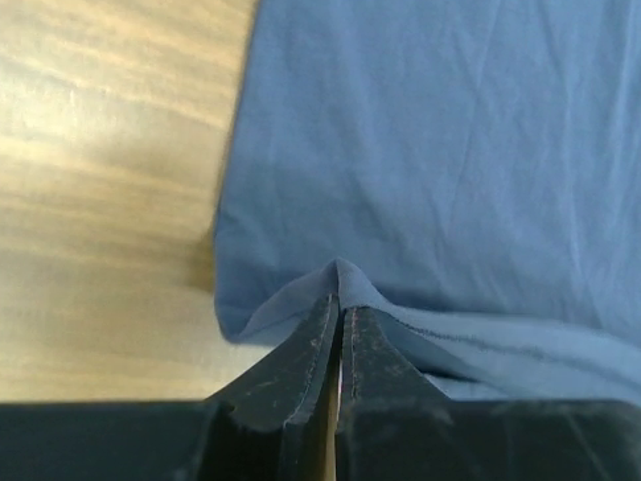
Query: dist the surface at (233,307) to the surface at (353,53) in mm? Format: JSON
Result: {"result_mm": 129}
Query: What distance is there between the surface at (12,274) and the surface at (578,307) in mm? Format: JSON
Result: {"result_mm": 303}
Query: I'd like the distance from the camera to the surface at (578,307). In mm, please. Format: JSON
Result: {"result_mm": 315}
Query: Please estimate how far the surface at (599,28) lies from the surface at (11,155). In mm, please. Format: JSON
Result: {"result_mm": 307}
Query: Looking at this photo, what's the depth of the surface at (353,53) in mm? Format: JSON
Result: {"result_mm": 241}
